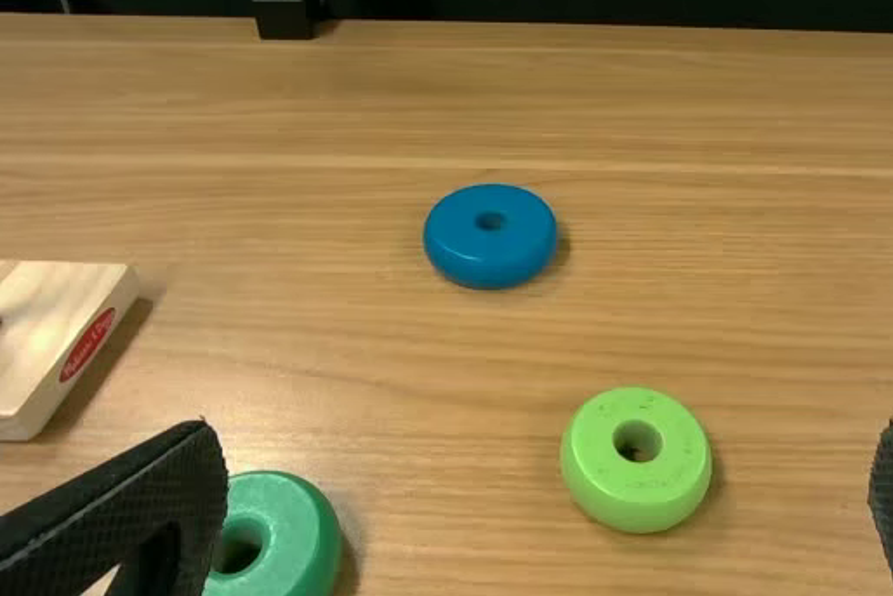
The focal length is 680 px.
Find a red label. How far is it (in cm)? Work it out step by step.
Pixel: (94, 336)
Edges: (60, 380), (114, 309)
Apparent size = √((114 - 60)² + (380 - 309)²) = 89 px
Real size ≈ 3.7 cm
Distance from the camera = focal length · real size / apparent size = 680 · 3.7 / 89 = 28.3 cm
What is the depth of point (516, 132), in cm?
45.1
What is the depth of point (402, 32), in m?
0.583
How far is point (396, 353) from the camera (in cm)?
29.6
